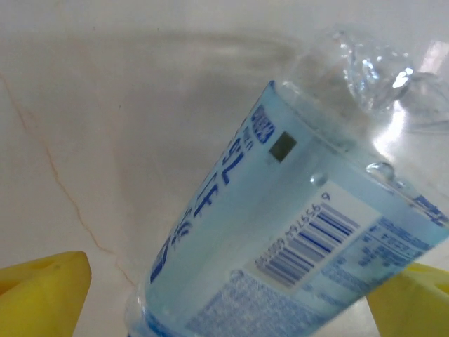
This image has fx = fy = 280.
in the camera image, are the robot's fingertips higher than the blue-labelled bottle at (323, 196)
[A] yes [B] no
[B] no
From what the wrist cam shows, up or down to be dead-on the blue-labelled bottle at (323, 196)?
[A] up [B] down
[A] up
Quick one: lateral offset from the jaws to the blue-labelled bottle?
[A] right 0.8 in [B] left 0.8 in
[A] right 0.8 in
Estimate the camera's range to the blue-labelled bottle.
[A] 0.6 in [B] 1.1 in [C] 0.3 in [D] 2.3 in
[D] 2.3 in
